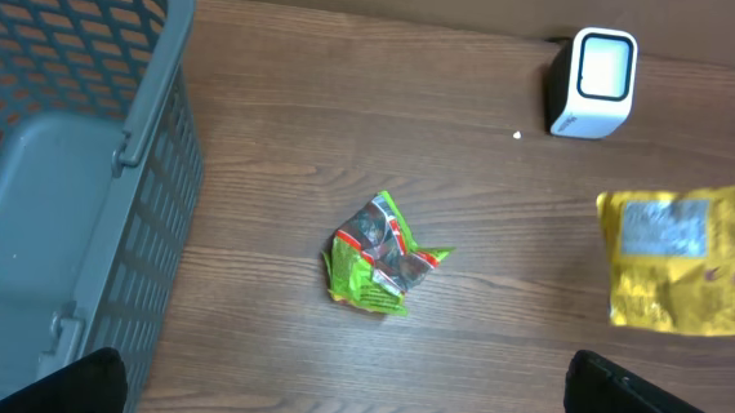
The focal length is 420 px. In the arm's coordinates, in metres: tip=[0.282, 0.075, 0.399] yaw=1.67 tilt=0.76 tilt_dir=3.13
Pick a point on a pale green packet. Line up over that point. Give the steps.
Pale green packet: pixel (379, 262)
Where the gripper would land: (301, 358)
Offset right in the picture ≈ 0.085 m
Offset up in the picture ≈ 0.105 m
Picture right, in the arm's axes = (cos(yaw), sin(yaw)) = (cos(1.67), sin(1.67)) = (-0.099, 0.995)
Picture up, in the arm's axes = (-sin(yaw), cos(yaw)) = (-0.995, -0.099)
Move = offset right × picture right + offset up × picture up = 0.085 × (-0.099, 0.995) + 0.105 × (-0.995, -0.099) = (-0.113, 0.074) m
Target = tip + move = (0.282, 0.075) + (-0.113, 0.074) = (0.169, 0.149) m
Distance to move = √((-0.113)² + 0.074²) = 0.135 m
Lined up before moving (within 0.02 m)? 0.135 ≥ 0.02, so no
